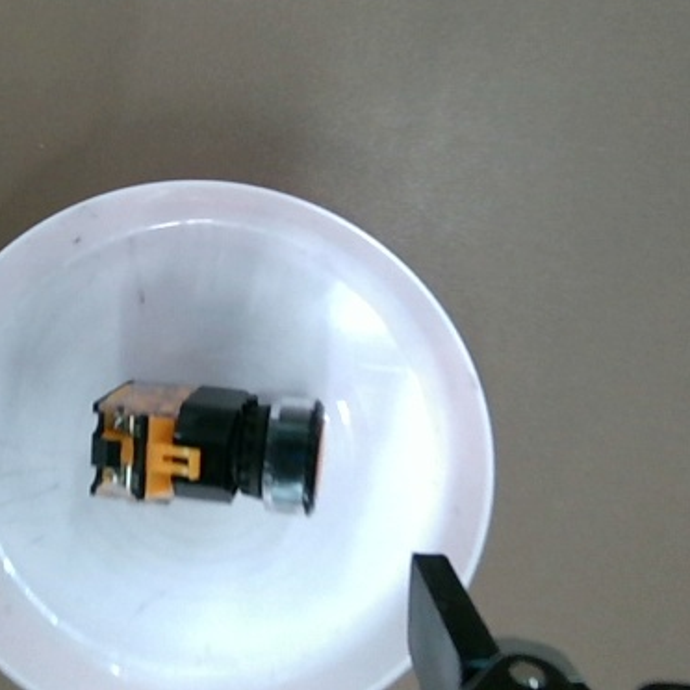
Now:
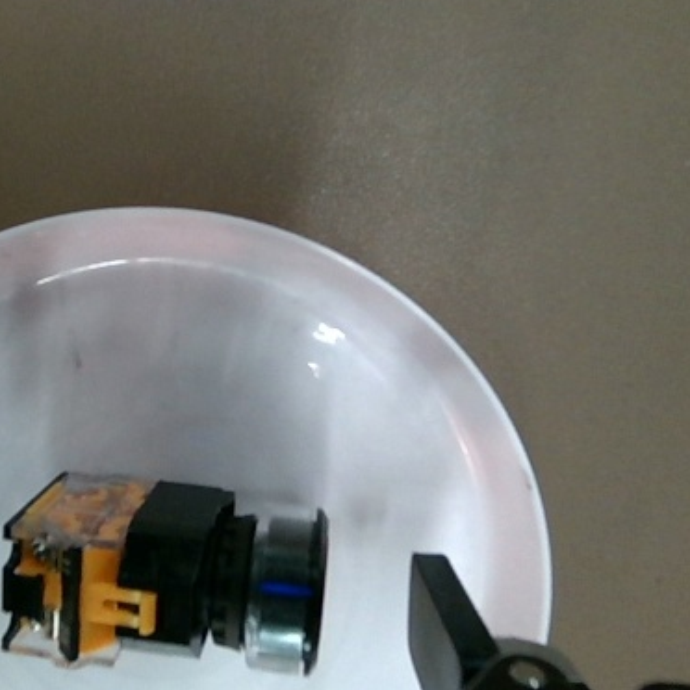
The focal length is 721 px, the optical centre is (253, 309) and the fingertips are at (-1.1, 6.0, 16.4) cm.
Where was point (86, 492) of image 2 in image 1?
[148, 390]
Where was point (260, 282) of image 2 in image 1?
[277, 238]
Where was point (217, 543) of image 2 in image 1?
[242, 421]
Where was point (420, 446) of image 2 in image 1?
[395, 358]
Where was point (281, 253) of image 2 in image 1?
[292, 214]
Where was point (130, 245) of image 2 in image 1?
[182, 210]
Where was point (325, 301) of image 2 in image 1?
[326, 252]
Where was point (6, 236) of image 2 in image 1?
[92, 203]
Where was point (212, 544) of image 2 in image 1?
[239, 421]
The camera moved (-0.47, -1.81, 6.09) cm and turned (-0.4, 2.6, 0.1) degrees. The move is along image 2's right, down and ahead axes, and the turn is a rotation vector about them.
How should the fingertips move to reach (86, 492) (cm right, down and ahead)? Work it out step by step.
In image 1: (148, 390)
Lens distortion: small
Without the rotation = (148, 390) rotated by (0.4, -2.6, -0.1) degrees = (115, 386)
Shift in y = 386 − 492 = -106 px
Pixels from centre = 386 − 309 = 77 px
Depth = (focal length × move down − pixels from centre × move ahead) / shift = (721 × (-1.81) − 77 × 6.09) / (-106) = (-1305.01 − 468.93) / (-106) = -1773.94 / (-106) = 16.7 cm
Right of the camera = (x − centre x) × depth / focal length = (86 − 253) × 16.7 / 721 = -3.9 cm
Down from the camera = (y − centre y) × depth / focal length = (492 − 309) × 16.7 / 721 = 4.2 cm
From the fingertips = (right, down, depth) − fingertips = (-3.9, 4.2, 16.7) − (-1.1, 6.0, 16.4) = (-2.8, -1.8, 0.3) cm
Between the fingers? maybe
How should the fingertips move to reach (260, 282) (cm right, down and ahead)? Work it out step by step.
In image 1: (277, 238)
Lens distortion: small
Without the rotation = (277, 238) rotated by (0.4, -2.6, -0.1) degrees = (244, 233)
Shift in y = 233 − 282 = -49 px
Pixels from centre = 233 − 309 = -76 px
Depth = (focal length × move down − pixels from centre × move ahead) / shift = (721 × (-1.81) − (-76) × 6.09) / (-49) = (-1305.01 − (-462.84)) / (-49) = -842.17 / (-49) = 17.2 cm
Right of the camera = (x − centre x) × depth / focal length = (260 − 253) × 17.2 / 721 = 0.2 cm
Down from the camera = (y − centre y) × depth / focal length = (282 − 309) × 17.2 / 721 = -0.6 cm
From the fingertips = (right, down, depth) − fingertips = (0.2, -0.6, 17.2) − (-1.1, 6.0, 16.4) = (1.3, -6.6, 0.8) cm
Between the fingers? no
